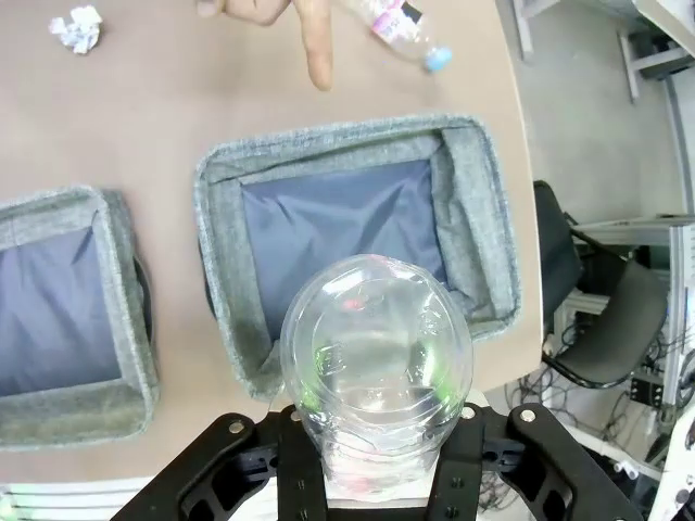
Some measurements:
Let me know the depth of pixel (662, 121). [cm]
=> Looks like 200.9 centimetres.
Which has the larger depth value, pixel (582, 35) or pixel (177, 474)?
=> Pixel (582, 35) is more distant.
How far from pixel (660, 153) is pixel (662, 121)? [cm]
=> Around 29.3 centimetres, point to point.
